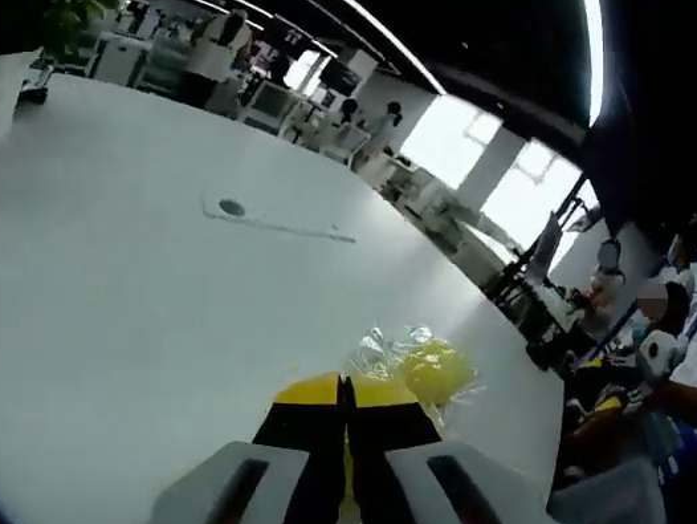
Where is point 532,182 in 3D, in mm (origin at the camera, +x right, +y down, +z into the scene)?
(3160, -1304, 3917)

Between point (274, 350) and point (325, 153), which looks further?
point (325, 153)

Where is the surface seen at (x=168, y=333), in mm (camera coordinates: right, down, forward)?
(-140, 58, 182)

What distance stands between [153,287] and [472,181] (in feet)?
17.243

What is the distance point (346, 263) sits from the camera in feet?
1.481

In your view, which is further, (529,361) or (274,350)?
(529,361)

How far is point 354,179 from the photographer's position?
103.8 centimetres

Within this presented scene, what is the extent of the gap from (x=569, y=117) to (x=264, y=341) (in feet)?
14.584

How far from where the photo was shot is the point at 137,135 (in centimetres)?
36.1

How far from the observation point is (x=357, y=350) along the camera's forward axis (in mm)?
298

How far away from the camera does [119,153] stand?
0.295 meters

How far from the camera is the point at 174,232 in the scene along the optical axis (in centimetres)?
26.8

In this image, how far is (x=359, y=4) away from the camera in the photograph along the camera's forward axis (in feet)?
8.914

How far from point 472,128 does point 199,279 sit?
5665 mm

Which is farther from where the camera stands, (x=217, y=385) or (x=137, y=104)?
(x=137, y=104)

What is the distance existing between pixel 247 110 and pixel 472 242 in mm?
2233

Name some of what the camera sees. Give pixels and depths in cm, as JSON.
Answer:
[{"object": "white table", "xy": [114, 323], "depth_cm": 15.3}]

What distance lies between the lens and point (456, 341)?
0.441m
